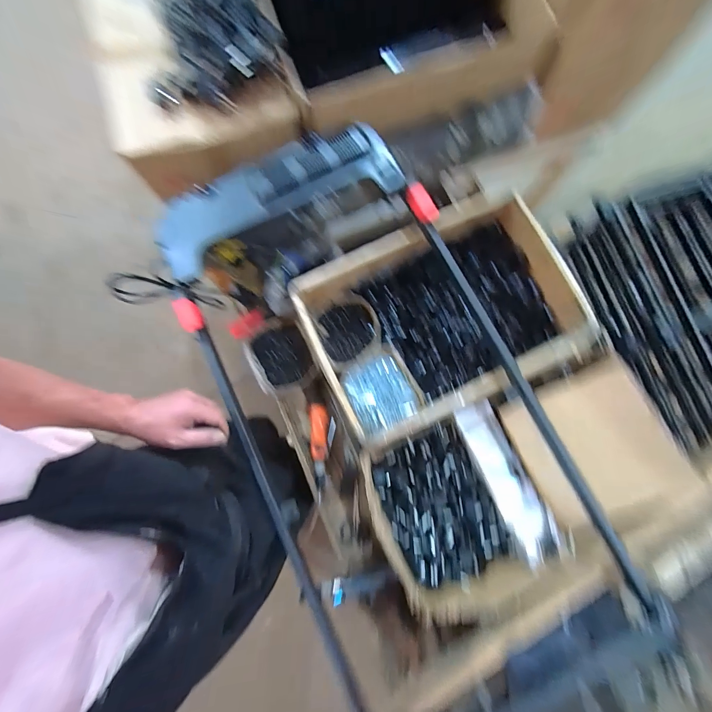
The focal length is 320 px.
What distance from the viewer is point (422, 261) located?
709 millimetres

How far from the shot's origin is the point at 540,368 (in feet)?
2.016

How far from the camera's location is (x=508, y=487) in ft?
2.183

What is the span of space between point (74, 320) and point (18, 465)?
1.868 meters

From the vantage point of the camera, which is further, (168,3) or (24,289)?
(24,289)

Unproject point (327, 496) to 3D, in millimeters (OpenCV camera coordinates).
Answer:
(-67, 337, 764)

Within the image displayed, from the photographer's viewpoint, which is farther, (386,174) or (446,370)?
(446,370)

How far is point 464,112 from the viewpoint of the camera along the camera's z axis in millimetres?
676

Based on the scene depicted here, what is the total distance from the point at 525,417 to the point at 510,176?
0.792m

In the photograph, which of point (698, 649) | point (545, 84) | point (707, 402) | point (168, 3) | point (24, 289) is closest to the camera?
point (698, 649)

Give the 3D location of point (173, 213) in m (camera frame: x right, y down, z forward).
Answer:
(-0.924, -0.719, 1.611)

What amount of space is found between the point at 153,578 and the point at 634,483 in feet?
2.341

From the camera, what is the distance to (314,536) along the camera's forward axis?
2.333 feet

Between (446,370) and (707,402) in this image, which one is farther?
(707,402)

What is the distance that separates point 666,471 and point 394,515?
0.492 metres

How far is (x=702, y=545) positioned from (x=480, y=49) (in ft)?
3.423

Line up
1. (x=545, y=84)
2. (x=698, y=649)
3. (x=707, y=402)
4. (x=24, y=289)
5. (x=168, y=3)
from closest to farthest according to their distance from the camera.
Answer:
1. (x=698, y=649)
2. (x=168, y=3)
3. (x=545, y=84)
4. (x=707, y=402)
5. (x=24, y=289)

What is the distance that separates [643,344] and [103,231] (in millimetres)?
2496

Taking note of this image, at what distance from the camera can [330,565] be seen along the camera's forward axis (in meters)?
0.682

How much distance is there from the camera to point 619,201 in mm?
1206

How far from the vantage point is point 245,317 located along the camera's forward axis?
2.647ft

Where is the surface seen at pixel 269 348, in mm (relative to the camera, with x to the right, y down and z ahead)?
(-200, -18, 738)

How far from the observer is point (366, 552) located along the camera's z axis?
722mm
